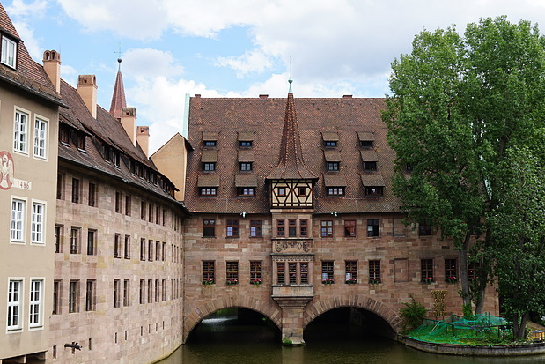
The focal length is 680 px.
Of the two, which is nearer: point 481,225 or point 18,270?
point 18,270

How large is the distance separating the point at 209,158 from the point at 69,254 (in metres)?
22.2

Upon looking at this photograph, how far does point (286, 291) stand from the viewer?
42.6m

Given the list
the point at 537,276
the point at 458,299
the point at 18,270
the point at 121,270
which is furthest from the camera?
the point at 458,299

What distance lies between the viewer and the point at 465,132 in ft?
127

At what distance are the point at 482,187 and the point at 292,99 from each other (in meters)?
14.2

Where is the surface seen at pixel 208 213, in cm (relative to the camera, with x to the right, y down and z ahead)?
(-416, 205, 4429)

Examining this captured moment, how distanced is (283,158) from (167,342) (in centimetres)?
1407

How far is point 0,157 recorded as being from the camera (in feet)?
62.1

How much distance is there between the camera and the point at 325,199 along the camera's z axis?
45.3 m

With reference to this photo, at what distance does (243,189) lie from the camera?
45304mm

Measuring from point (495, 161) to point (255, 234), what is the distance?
15594 millimetres

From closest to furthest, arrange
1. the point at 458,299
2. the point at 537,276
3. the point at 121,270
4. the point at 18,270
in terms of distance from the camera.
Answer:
the point at 18,270
the point at 121,270
the point at 537,276
the point at 458,299

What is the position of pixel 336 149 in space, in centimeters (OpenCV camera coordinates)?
(454, -230, 4806)

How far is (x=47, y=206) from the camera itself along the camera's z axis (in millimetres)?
20951

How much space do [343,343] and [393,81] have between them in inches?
684

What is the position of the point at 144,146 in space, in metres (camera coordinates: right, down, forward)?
(-8.35, -2.31, 44.84)

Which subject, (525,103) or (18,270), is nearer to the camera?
(18,270)

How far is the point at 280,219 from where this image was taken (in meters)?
43.6

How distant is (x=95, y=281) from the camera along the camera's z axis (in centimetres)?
2739

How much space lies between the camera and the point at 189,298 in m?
43.5

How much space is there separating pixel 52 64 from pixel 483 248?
25.9m
